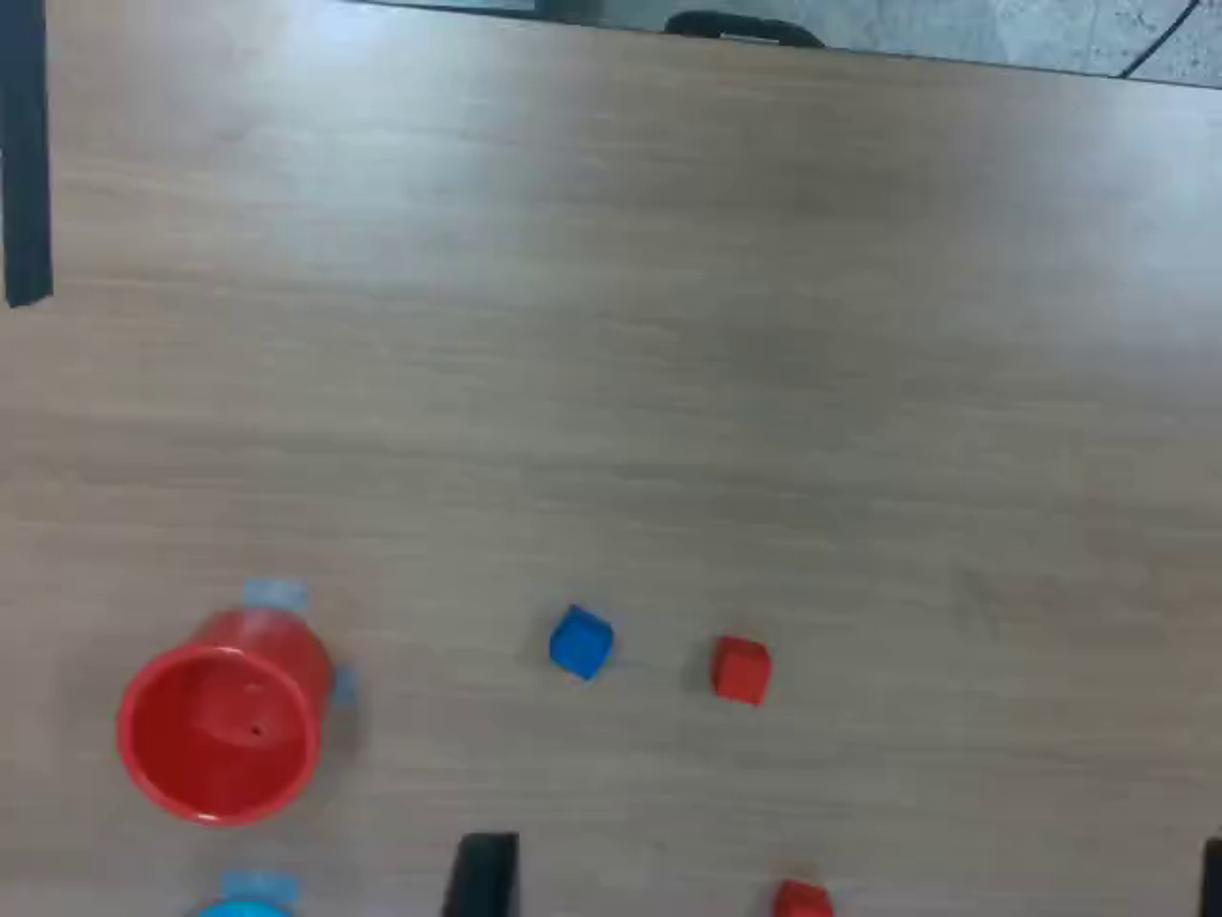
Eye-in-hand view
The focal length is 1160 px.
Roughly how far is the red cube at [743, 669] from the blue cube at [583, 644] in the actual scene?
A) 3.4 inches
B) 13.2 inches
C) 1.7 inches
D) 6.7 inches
A
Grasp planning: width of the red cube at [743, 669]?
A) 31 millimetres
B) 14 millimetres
A
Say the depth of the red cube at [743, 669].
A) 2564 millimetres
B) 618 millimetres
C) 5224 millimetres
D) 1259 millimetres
B
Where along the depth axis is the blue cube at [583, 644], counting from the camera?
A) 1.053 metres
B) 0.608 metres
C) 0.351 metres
B
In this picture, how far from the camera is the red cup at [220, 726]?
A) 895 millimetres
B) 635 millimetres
B
